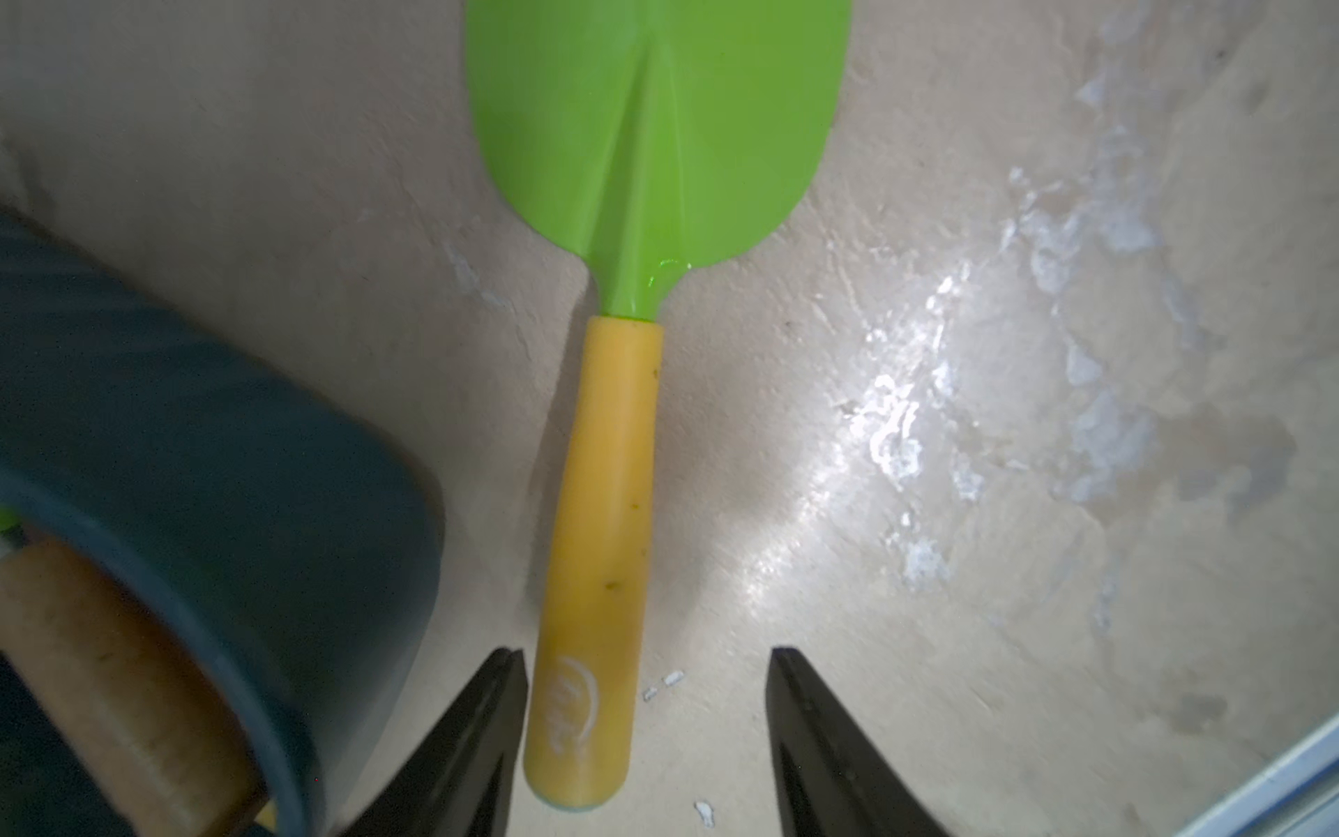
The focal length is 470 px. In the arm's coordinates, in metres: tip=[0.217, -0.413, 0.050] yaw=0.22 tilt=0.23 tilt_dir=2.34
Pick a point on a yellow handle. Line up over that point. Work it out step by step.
Yellow handle: pixel (601, 542)
Going straight down, the gripper lands at: (650, 648)
Gap right in the picture ≈ -0.010 m
Gap up in the picture ≈ 0.024 m
Picture right, in the arm's axes = (cos(yaw), sin(yaw)) = (cos(0.22), sin(0.22)) = (0.976, 0.218)
Picture up, in the arm's axes = (-sin(yaw), cos(yaw)) = (-0.218, 0.976)
Move = gap right × picture right + gap up × picture up = -0.010 × (0.976, 0.218) + 0.024 × (-0.218, 0.976) = (-0.015, 0.021) m
Target = tip + move = (0.217, -0.413) + (-0.015, 0.021) = (0.202, -0.392) m
Distance to move = √((-0.015)² + 0.021²) = 0.026 m
Already lined up (within 0.02 m)? 0.026 ≥ 0.02, so no
